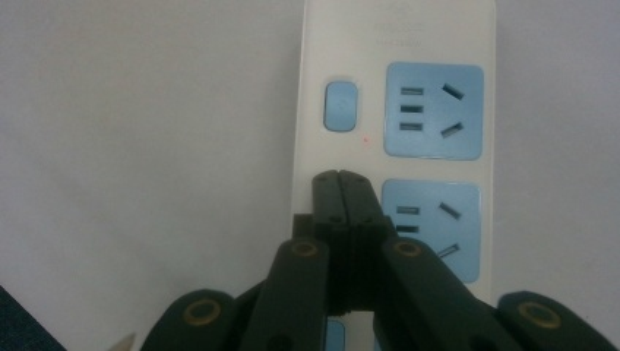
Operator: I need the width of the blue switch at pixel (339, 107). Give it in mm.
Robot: 11 mm.
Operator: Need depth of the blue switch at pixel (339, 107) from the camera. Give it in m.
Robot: 0.112 m.
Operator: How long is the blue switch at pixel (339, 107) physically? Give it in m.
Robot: 0.018 m.
